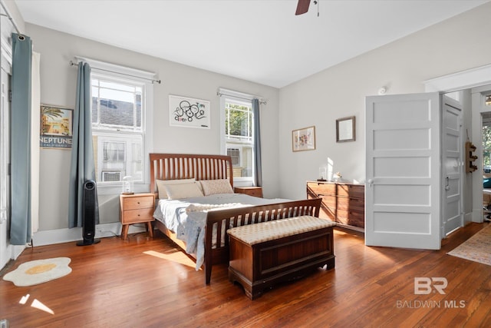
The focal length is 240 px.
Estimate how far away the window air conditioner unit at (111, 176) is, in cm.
391.7
